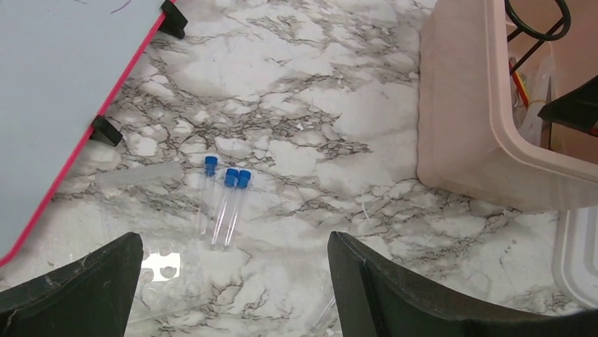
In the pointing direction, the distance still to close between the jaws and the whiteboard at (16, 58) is 179mm.
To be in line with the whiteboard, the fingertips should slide 177mm to the left.
